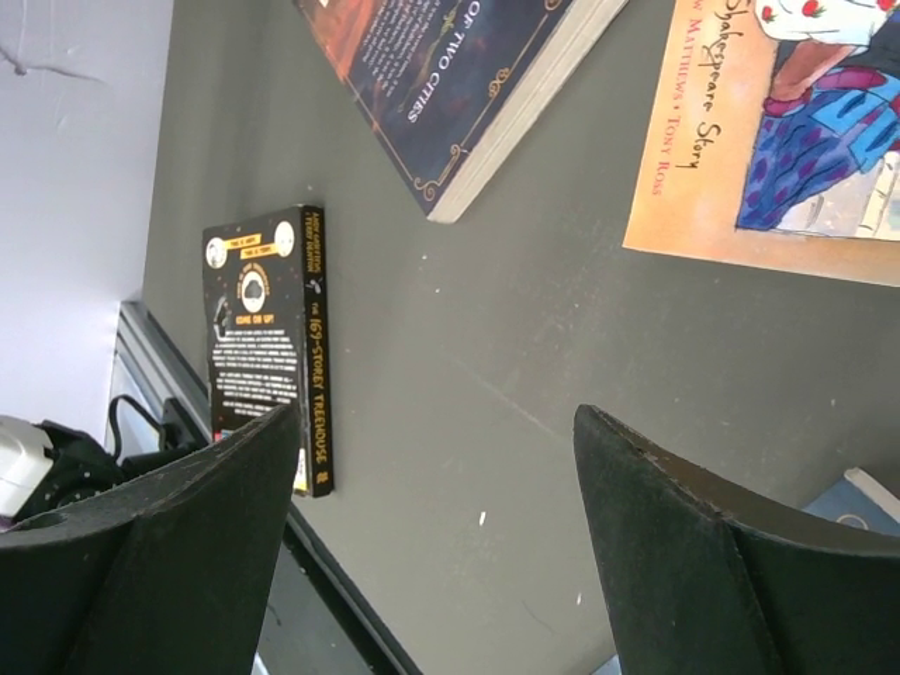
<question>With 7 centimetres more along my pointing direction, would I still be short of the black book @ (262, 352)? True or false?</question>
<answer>True</answer>
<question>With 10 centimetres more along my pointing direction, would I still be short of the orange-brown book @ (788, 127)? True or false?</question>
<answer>False</answer>
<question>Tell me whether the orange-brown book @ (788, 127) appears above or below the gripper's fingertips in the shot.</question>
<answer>Above</answer>
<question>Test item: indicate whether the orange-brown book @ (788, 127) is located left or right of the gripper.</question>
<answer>Right</answer>
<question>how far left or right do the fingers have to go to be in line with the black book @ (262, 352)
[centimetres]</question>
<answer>13 centimetres left</answer>
